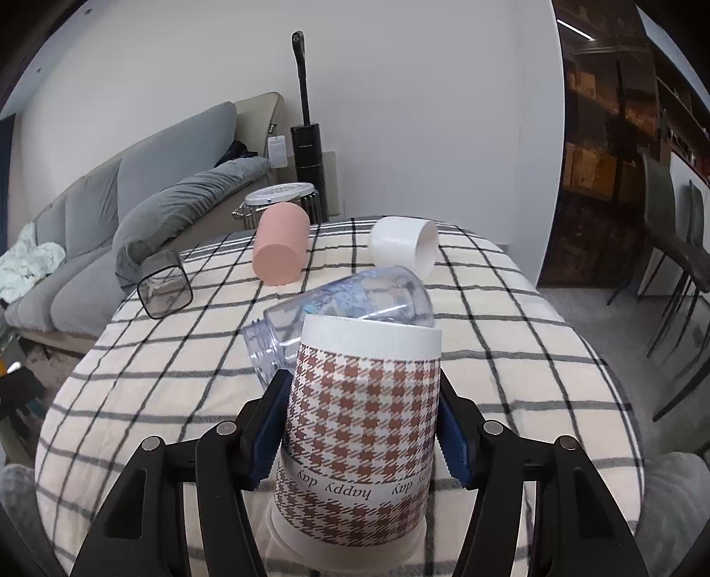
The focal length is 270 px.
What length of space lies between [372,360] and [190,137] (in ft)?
4.155

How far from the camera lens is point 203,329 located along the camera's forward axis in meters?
0.260

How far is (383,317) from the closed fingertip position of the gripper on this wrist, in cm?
5.3

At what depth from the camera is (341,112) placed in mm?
1035

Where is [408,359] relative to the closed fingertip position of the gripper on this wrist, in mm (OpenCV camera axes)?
(15, -19, -46)

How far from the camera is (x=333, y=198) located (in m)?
1.281

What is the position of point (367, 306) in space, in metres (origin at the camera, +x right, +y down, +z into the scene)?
(0.006, 0.001, 0.170)

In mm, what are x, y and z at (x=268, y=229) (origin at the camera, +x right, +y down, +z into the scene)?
(-109, -93, 314)

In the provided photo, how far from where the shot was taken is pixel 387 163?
1.180m

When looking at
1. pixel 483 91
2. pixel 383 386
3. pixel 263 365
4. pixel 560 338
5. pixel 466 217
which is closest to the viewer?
pixel 383 386

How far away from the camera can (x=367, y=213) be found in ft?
4.405

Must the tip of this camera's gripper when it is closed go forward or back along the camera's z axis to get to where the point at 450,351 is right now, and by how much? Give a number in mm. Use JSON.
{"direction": "forward", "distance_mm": 90}

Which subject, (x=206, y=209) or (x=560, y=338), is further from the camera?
(x=206, y=209)

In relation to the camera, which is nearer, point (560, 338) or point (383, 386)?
point (383, 386)

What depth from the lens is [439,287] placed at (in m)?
0.300

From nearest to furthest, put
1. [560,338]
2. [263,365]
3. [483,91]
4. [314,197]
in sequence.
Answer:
[263,365]
[560,338]
[314,197]
[483,91]

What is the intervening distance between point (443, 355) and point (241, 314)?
211 millimetres

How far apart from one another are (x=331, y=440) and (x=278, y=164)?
119.6 centimetres

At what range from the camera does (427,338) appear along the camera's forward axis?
89 mm

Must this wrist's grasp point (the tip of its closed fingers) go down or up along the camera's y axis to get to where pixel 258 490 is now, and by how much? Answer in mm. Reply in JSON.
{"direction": "down", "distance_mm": 76}

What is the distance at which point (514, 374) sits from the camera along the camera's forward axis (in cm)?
19.0

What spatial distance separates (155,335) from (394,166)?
1.242m

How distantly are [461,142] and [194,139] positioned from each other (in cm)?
122.0

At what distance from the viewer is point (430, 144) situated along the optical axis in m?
1.111

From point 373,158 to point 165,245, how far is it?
40.66 inches

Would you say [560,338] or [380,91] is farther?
[380,91]

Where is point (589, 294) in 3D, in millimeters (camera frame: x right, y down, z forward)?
(1280, -57, 1107)
